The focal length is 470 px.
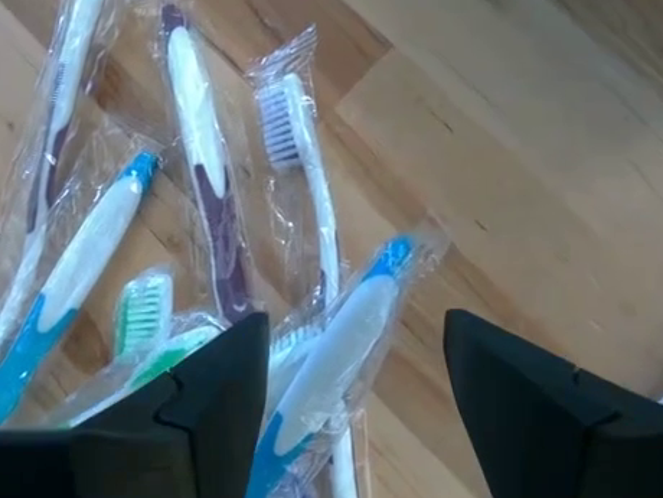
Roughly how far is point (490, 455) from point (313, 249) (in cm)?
8.2

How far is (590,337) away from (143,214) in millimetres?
148

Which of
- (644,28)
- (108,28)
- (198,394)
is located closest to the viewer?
(198,394)

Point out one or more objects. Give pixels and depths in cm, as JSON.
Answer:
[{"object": "blue-and-white brush", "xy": [333, 354], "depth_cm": 11.6}]

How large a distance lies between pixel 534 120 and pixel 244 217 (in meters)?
0.095

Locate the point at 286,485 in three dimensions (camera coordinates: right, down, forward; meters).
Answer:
(-0.013, 0.066, 0.130)

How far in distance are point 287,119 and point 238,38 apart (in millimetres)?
37

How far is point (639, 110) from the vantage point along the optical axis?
13.8cm

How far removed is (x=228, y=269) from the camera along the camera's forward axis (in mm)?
150

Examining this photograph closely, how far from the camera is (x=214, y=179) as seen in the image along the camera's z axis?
15.1 centimetres

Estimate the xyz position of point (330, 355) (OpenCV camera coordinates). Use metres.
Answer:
(0.000, 0.027, 0.117)

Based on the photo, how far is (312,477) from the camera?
0.454ft

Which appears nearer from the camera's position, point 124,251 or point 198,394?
point 198,394

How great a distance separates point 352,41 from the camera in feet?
0.499

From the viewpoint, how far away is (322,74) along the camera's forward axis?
0.502ft

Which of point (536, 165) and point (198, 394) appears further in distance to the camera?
point (536, 165)

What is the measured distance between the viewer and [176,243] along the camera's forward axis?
0.518ft

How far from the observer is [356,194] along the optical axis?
0.492 feet
